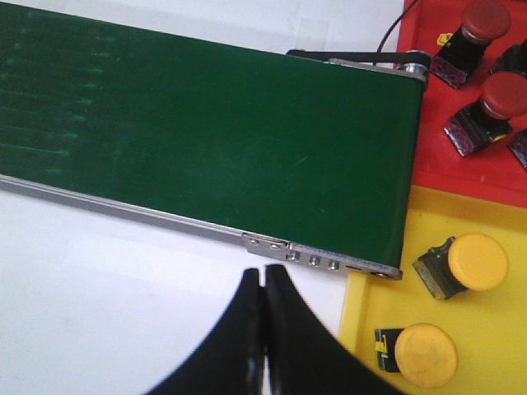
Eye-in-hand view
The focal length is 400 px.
**Question:** nearer the camera? the yellow tray at (486, 322) or the yellow button at (478, 261)
**Answer:** The yellow button is in front.

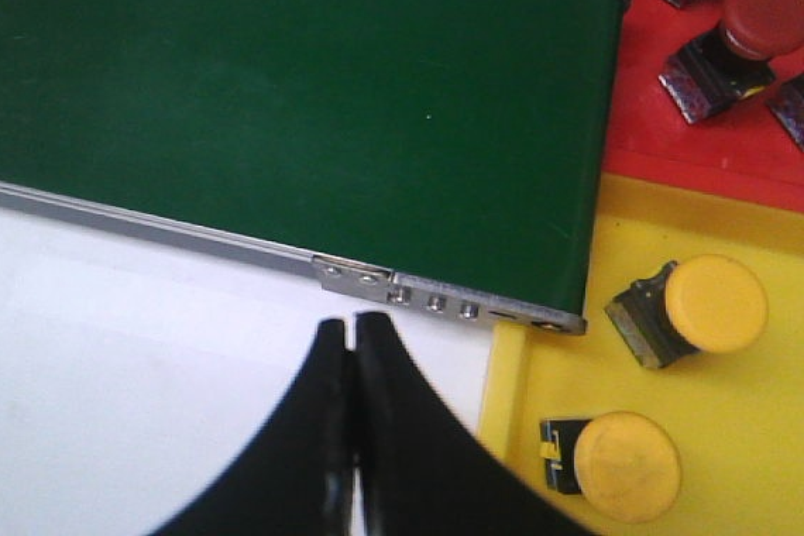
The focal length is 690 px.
**Question:** nearer the camera? the yellow button at (714, 296) or the yellow tray at (729, 409)
**Answer:** The yellow button is in front.

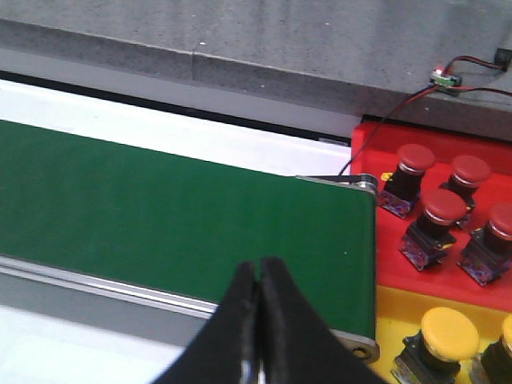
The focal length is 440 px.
**Question:** nearer the camera? the yellow button at (449, 333) or the green conveyor belt
**Answer:** The yellow button is in front.

